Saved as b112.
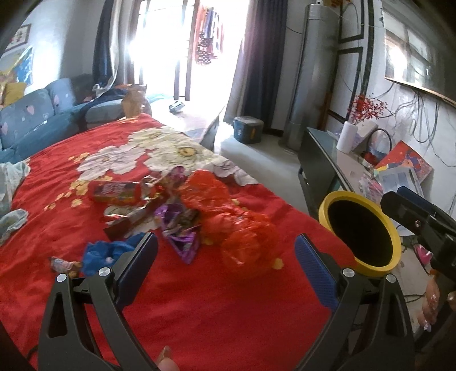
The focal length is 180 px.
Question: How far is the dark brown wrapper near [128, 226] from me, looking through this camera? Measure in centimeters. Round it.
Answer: 19 cm

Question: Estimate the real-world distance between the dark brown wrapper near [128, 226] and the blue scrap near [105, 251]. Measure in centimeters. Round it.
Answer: 5 cm

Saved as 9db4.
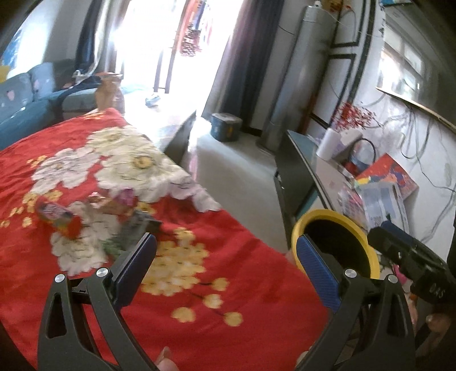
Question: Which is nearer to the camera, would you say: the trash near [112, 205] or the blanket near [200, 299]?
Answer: The blanket

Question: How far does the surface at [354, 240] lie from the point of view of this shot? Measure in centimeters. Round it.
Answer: 38 cm

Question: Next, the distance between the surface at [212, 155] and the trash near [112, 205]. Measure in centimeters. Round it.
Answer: 142 cm

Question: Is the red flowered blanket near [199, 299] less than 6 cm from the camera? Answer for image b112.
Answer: No

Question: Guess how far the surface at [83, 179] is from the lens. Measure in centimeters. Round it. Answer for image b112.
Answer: 26 cm

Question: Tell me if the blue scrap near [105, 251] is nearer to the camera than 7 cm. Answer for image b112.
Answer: No

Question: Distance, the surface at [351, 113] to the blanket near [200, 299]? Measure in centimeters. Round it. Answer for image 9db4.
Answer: 116 cm

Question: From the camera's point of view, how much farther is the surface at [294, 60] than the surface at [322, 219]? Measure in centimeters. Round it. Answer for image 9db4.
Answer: 89 cm

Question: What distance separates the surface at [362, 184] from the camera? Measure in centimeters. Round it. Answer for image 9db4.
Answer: 60 cm

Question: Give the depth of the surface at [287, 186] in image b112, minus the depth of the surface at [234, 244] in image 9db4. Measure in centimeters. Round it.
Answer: 111 cm

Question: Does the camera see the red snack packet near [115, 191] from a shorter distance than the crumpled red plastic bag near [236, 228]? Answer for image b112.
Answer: No

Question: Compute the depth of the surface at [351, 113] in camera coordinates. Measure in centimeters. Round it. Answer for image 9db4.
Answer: 79 cm

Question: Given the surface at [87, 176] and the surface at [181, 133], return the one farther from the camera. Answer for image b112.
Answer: The surface at [181, 133]

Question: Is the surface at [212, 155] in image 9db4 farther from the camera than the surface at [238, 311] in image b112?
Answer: Yes

